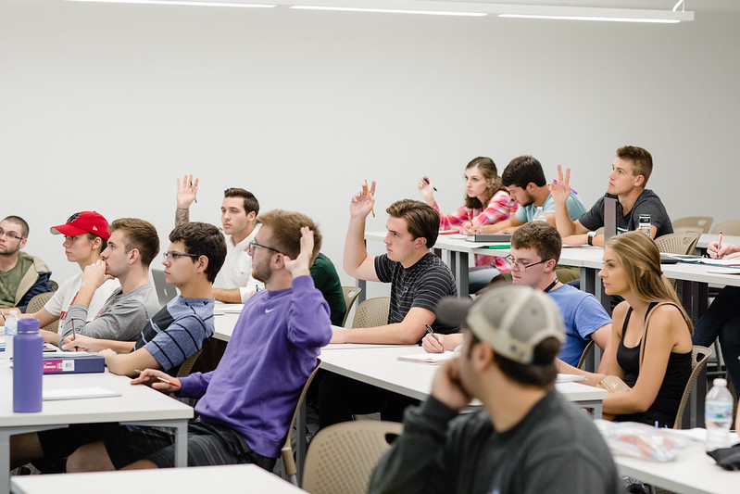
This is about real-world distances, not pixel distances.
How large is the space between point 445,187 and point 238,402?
10224mm

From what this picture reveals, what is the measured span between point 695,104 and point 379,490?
1413 centimetres

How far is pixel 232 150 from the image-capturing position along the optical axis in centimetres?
1398

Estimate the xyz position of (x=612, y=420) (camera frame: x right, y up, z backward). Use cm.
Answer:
(77, -55, -538)

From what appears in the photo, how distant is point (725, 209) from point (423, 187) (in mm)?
5632

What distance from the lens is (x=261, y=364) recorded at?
4942 mm

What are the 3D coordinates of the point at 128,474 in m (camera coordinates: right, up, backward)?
(-0.51, -0.48, -3.58)

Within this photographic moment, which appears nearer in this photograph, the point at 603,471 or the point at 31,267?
the point at 603,471

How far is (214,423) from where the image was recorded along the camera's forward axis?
5.01 m

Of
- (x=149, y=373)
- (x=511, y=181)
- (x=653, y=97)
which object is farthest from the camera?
(x=653, y=97)

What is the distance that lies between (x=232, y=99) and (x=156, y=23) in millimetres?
909

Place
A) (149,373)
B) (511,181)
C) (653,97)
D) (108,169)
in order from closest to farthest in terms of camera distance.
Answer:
(149,373), (511,181), (108,169), (653,97)

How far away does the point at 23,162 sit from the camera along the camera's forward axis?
13106 millimetres

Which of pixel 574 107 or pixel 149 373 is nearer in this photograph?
pixel 149 373

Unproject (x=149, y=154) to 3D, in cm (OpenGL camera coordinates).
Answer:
(-177, 74, -1359)

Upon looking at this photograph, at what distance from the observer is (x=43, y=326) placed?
26.5 ft

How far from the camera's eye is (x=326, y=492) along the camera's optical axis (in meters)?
3.90

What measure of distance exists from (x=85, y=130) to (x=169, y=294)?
450cm

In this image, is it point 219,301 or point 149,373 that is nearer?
point 149,373

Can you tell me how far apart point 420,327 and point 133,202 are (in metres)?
7.38

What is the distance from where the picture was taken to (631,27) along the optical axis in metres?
15.9

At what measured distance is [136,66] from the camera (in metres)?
13.5

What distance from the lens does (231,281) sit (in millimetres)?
10090
